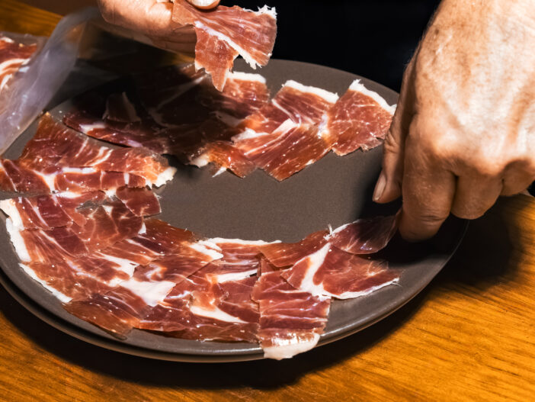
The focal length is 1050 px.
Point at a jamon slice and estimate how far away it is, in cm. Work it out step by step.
Pixel: (90, 153)
Opposite edges: (27, 143), (175, 170)
Apparent size = √((175 - 27)² + (170 - 143)²) = 150 px
Physical size ≈ 8.0 cm
Depth = focal length · physical size / apparent size = 1050 · 8.0 / 150 = 56.0 cm
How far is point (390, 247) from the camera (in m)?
0.482
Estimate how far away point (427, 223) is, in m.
0.458
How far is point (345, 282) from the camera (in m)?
0.465
